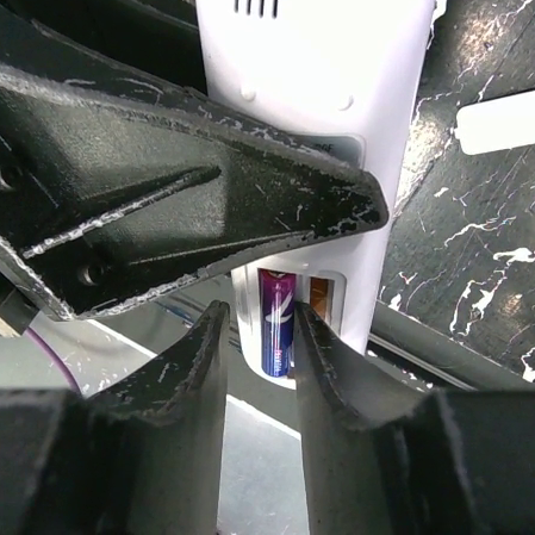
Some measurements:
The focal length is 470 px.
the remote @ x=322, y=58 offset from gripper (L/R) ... 0.012 meters to the right
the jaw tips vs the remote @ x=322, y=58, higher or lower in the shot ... lower
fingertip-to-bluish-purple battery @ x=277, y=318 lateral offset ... 0.004 meters to the right
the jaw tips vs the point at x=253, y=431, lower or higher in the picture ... higher
